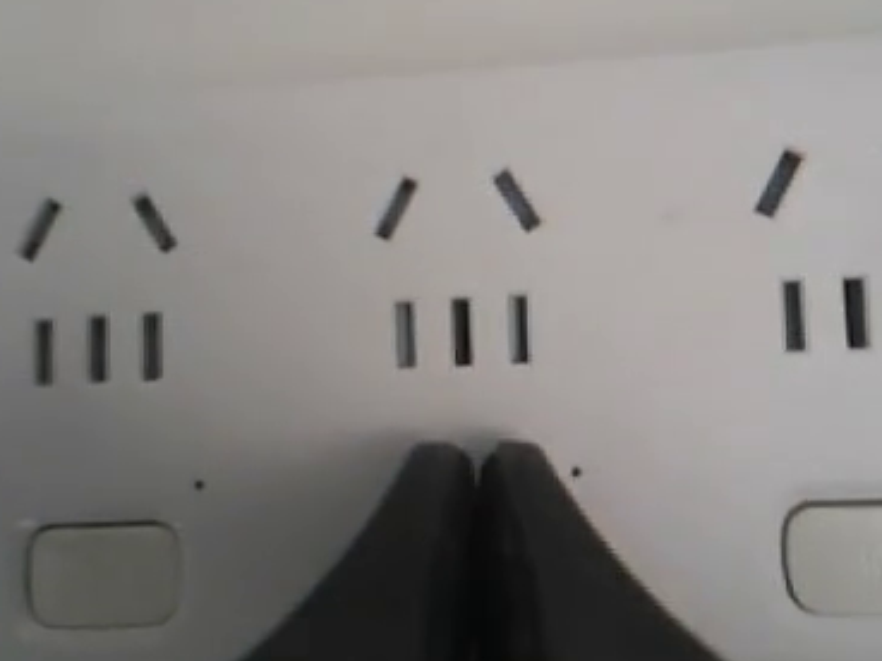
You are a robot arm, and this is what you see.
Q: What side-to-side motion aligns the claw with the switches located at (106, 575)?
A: left: 39 millimetres
